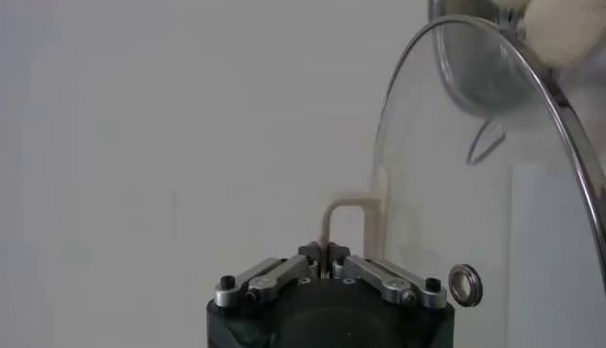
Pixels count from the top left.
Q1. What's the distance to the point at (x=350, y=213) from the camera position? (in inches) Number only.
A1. 21.8

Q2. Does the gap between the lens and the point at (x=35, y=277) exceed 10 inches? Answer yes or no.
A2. yes

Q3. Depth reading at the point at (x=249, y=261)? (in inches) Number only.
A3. 22.3

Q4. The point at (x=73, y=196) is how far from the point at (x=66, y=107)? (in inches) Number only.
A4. 6.4

